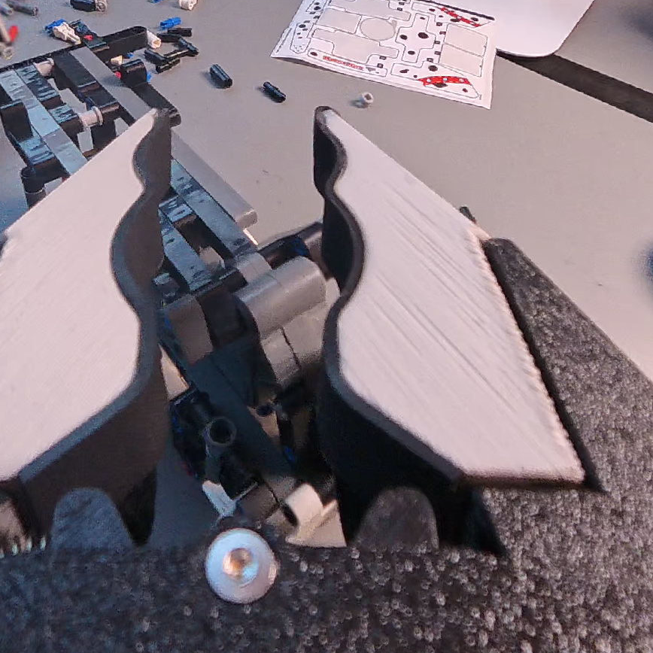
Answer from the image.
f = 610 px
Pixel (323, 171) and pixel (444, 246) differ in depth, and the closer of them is pixel (444, 246).
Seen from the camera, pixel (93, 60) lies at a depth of 8.4 inches.
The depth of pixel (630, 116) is 14.2 inches.
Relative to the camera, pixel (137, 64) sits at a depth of 9.0 inches.
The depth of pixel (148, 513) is 8.0 inches.
